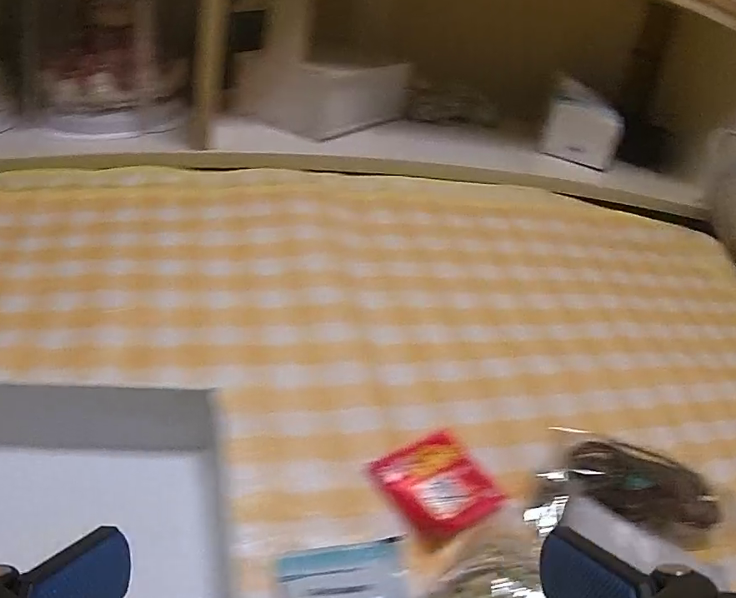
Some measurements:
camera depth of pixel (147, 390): 31.3 cm.
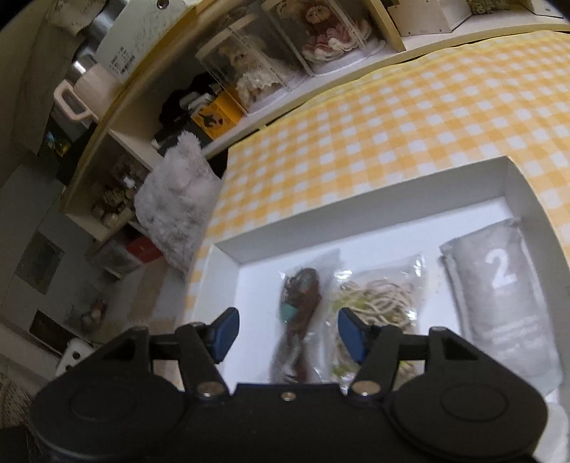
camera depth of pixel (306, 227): 26.3 cm.
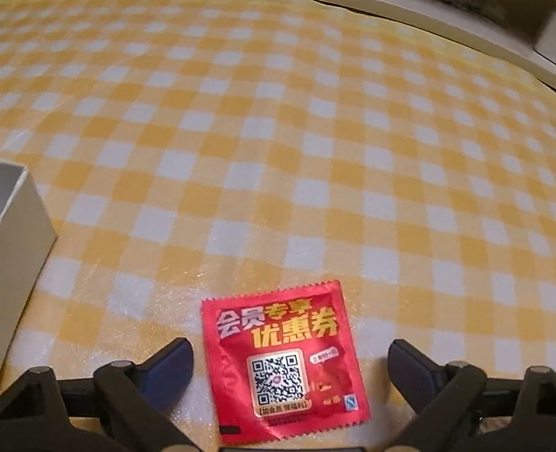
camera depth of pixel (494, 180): 23.8 cm.
